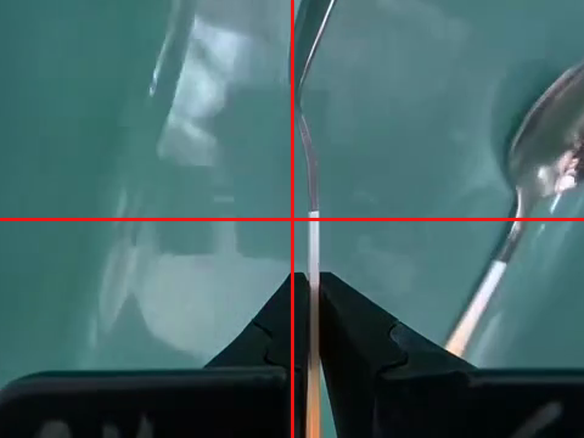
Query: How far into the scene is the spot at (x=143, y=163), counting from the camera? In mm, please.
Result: The camera is 144mm from the spot at (x=143, y=163).
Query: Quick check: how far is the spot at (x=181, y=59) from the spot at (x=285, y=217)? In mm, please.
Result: Approximately 68mm.
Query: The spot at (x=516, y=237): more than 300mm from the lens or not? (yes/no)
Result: No.
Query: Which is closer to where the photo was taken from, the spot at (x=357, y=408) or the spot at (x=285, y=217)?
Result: The spot at (x=357, y=408) is the nearer one.
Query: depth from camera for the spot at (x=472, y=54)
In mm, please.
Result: 131mm, roughly.
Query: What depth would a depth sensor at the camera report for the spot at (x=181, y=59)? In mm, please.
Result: Close to 139mm.
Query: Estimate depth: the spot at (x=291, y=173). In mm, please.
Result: It's roughly 146mm from the lens.
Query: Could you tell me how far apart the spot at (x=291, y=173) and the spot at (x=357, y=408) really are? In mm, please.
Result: Roughly 92mm.
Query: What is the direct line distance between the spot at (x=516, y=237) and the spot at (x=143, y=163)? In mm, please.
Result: They're about 137mm apart.
